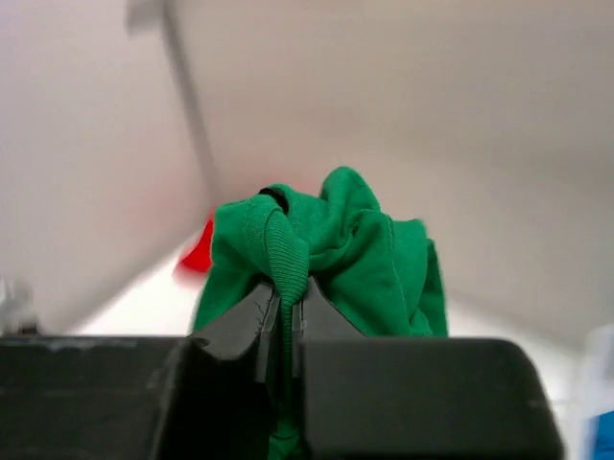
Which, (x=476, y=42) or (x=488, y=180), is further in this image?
(x=488, y=180)

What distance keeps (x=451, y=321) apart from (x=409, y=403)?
77.3cm

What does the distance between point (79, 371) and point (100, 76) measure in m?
0.831

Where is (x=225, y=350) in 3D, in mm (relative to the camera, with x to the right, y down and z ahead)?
(-15, 21, 69)

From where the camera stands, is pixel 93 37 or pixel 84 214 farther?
pixel 84 214

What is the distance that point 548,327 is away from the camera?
0.651 metres

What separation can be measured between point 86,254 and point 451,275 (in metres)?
0.765

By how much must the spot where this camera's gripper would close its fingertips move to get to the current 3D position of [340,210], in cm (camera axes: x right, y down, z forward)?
(1.9, -2.7, 0.1)

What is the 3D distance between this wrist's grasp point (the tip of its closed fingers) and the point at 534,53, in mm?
464

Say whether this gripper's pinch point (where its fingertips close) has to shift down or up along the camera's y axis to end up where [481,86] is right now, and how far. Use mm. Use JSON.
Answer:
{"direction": "up", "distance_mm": 213}

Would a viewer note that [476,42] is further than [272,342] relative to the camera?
Yes

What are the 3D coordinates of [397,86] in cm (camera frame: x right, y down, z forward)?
(13.3, -22.0, 55.3)

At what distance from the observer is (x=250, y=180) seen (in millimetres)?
872

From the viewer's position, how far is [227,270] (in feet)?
0.473

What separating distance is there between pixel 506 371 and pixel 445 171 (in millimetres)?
601

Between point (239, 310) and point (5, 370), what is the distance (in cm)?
6.7

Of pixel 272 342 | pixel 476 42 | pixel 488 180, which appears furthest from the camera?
pixel 488 180

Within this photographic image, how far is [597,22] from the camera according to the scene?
1.320 feet

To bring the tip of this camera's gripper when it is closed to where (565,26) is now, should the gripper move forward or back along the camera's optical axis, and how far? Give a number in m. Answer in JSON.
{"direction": "forward", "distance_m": 0.265}

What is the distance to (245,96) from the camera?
735mm

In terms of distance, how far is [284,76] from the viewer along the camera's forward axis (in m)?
0.654

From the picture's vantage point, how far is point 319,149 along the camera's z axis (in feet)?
2.309

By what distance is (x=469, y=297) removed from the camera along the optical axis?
28.13 inches

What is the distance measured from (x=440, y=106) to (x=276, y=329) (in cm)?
52.2

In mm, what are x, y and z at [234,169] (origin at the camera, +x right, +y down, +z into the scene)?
(-171, -156, 881)

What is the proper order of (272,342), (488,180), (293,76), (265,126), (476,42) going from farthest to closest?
1. (265,126)
2. (293,76)
3. (488,180)
4. (476,42)
5. (272,342)

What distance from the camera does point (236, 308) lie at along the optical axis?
100 millimetres
